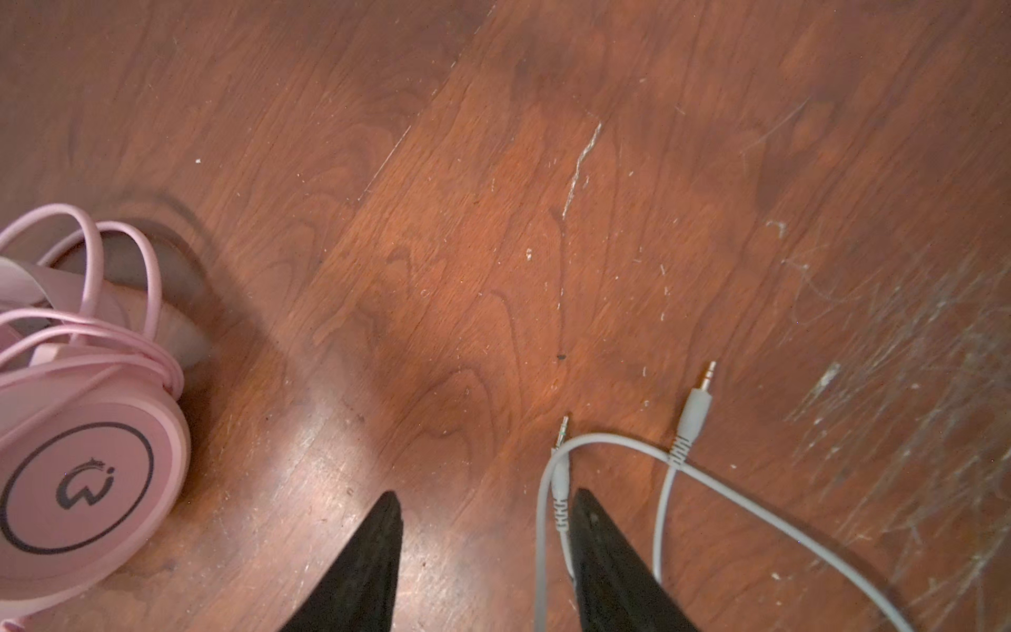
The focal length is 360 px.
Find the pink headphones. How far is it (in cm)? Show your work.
Position in the image: (92, 424)
Endpoints: (97, 223), (97, 581)
Size in the image = 581 - 223 = 358 px
Real size ≈ 17.7 cm
Distance = focal length × real size / size in the image = 360 × 17.7 / 358 = 17.8 cm
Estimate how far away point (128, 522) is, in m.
0.180
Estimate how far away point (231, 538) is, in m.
0.205
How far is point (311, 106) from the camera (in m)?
0.232
